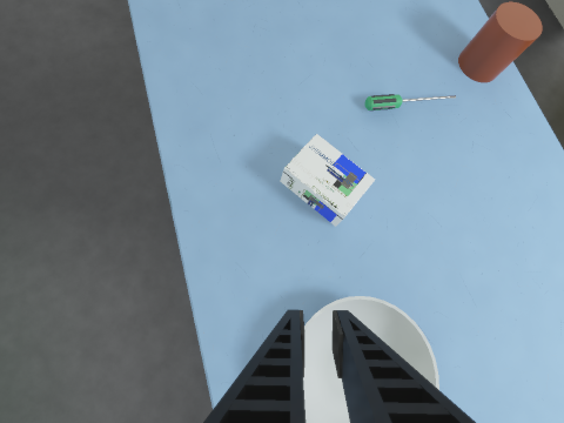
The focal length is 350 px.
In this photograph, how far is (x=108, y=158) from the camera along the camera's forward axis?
50.11 inches

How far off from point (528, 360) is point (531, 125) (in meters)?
0.30

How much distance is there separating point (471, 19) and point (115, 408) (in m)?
1.27

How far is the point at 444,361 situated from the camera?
349 mm

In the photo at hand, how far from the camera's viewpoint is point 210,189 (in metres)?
0.37

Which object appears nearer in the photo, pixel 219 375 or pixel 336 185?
pixel 219 375

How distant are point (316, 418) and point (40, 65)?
162.3 cm

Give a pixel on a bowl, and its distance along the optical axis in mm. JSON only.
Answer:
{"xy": [321, 362], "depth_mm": 330}

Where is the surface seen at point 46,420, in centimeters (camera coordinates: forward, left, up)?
(100.0, 68.0, -60.2)

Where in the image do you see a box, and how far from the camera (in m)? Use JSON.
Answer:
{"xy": [326, 180], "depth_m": 0.355}

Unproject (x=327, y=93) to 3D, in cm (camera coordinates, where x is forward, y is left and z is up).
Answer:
(43.4, -5.7, 14.8)

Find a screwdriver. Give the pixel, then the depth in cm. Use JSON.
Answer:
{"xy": [393, 101], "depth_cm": 42.3}

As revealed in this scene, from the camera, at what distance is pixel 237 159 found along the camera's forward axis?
390mm

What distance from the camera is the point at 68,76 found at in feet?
4.45

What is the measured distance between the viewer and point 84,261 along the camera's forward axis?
1149 millimetres

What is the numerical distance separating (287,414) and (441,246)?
14.24 inches

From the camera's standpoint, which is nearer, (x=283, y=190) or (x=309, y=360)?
(x=309, y=360)

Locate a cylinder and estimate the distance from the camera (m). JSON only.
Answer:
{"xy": [499, 41], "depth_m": 0.415}

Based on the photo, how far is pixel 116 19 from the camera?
147.1cm

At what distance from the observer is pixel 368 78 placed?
0.45 m

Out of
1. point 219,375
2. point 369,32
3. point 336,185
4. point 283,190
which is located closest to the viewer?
point 219,375
